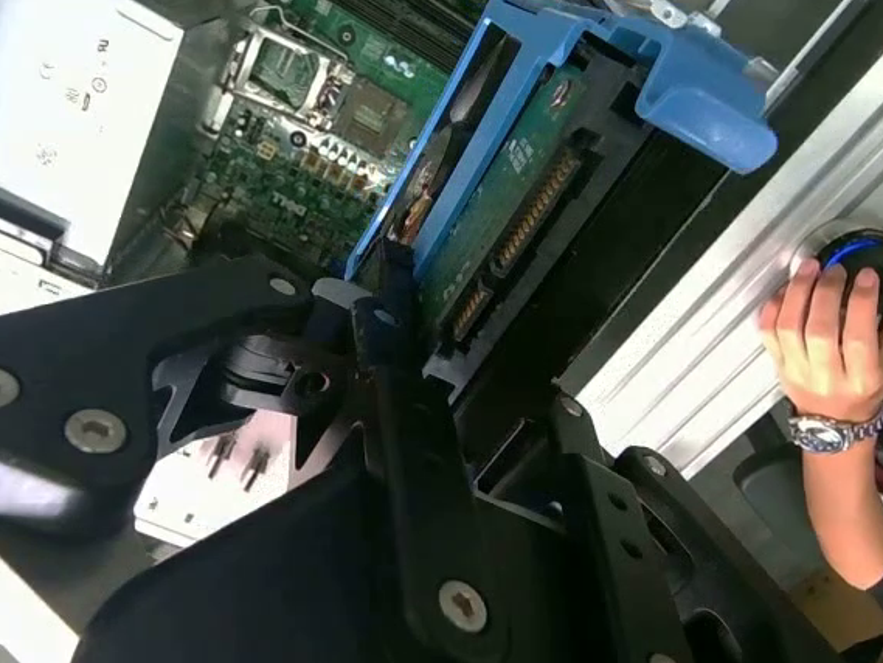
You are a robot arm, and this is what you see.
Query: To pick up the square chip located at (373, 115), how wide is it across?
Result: 0.042 metres.
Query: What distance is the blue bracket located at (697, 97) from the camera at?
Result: 0.093 metres.
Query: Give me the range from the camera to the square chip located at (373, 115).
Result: 0.416 metres.
